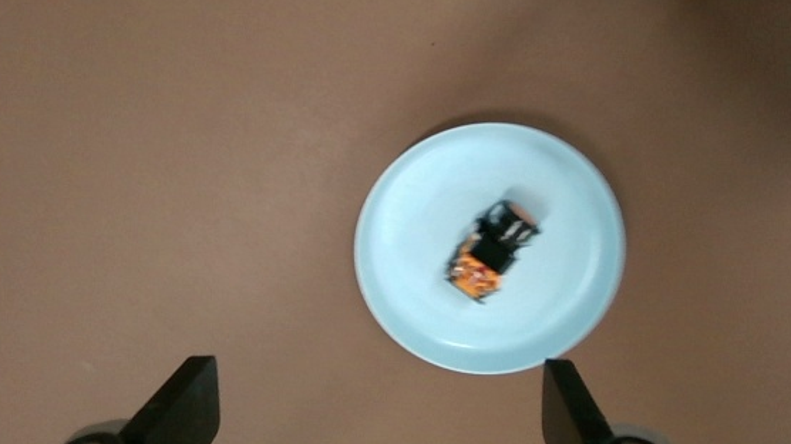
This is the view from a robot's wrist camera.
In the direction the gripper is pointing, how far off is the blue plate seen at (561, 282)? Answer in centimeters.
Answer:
Approx. 23.4 cm
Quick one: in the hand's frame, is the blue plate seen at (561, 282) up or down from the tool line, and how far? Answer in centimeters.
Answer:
Down: 3.2 cm
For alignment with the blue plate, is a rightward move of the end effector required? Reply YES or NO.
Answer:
YES
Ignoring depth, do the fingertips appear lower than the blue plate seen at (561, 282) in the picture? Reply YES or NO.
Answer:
YES
